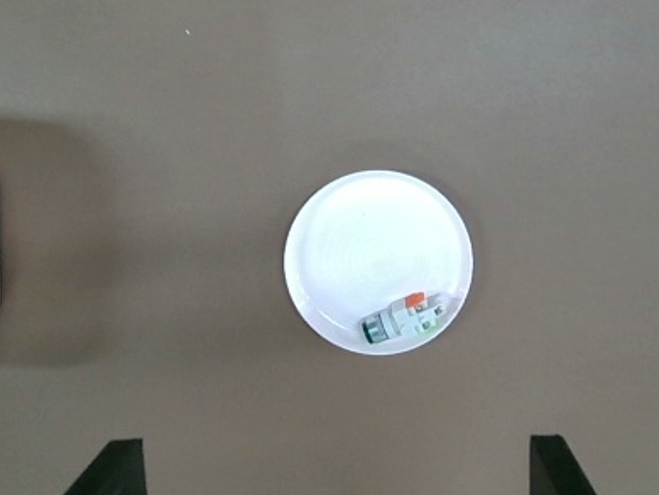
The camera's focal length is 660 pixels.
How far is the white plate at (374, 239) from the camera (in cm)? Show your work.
True size ≈ 18.4 cm
Opposite edges: (284, 262), (472, 262)
Size in the image = 472 - 284 = 188 px
Distance from the camera = focal length * true size / size in the image = 660 * 18.4 / 188 = 64.6 cm
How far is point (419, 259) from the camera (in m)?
0.65
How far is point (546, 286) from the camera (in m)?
0.66
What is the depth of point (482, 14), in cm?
62.4
